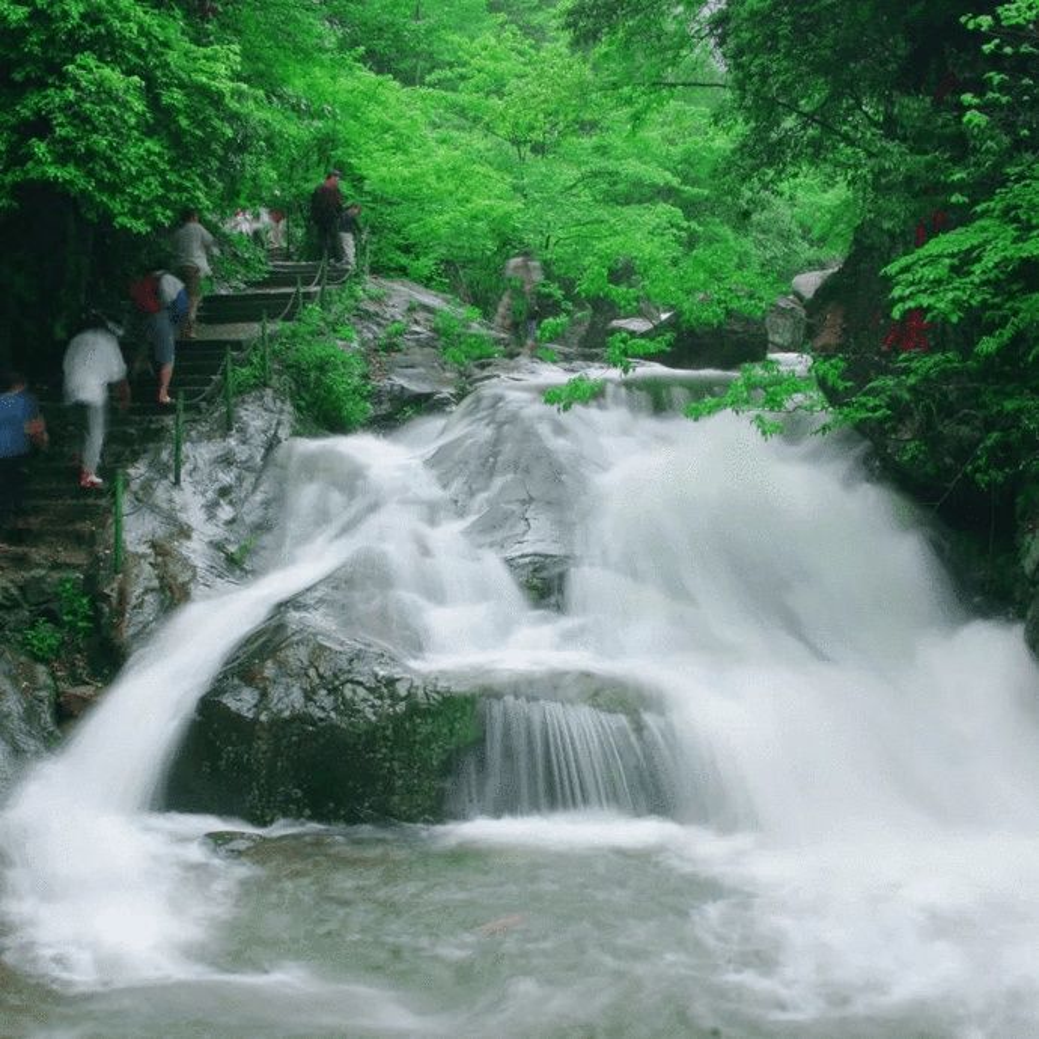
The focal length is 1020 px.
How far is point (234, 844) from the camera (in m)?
6.762
